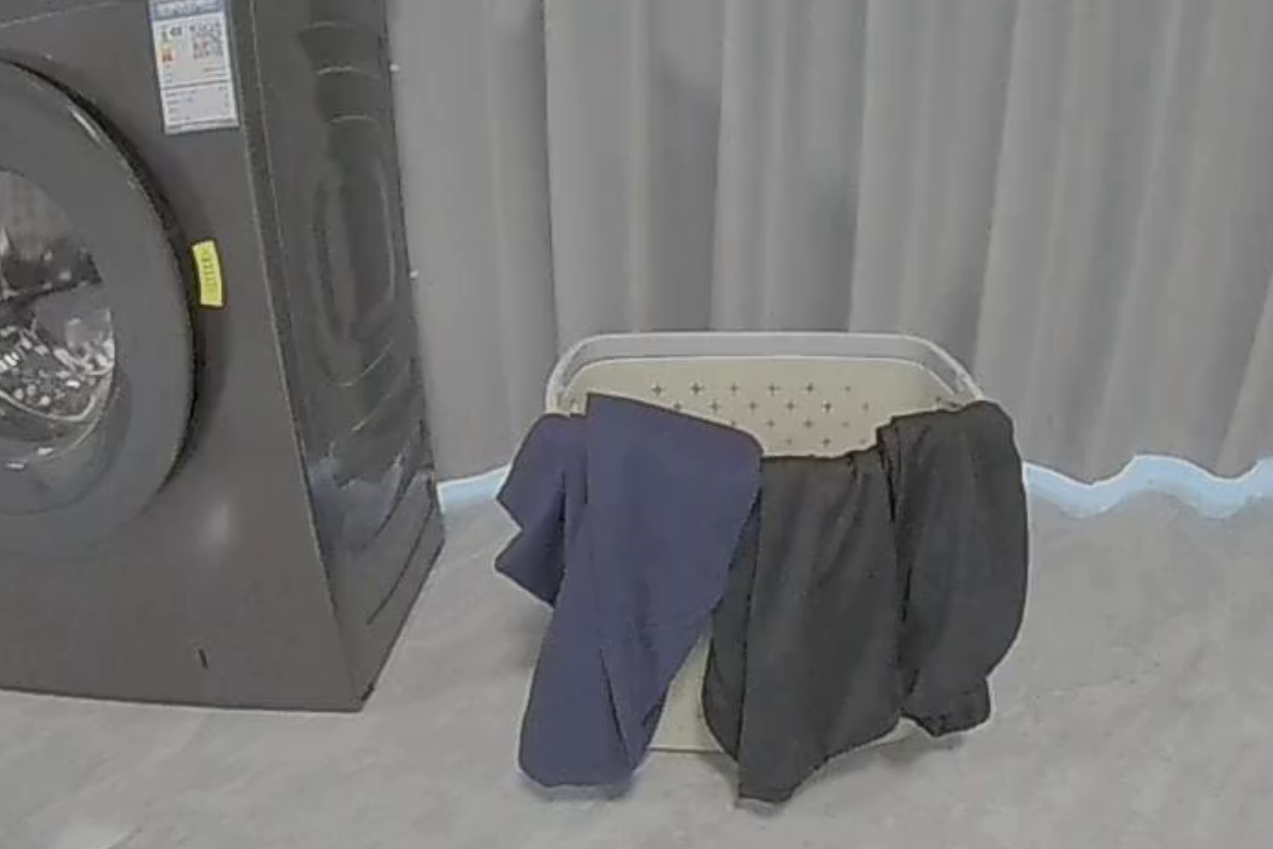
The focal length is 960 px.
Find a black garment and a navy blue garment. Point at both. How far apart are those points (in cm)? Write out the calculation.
Black garment: pixel (879, 578), depth ≈ 78.9 cm
Navy blue garment: pixel (633, 499), depth ≈ 76.1 cm
Gap across the image ≈ 21.1 cm
Depth gap = 78.9 − 76.1 = 2.8 cm
Total distance = √(gap across the image² + depth gap²) = √(21.1² + 2.8²) = 21.3 cm
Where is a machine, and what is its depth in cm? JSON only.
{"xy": [67, 124], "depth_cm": 66.5}
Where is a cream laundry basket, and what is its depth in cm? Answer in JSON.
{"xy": [805, 390], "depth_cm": 101.0}
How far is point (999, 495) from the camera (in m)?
0.766
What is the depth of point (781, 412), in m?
1.023
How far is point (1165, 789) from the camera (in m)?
0.883
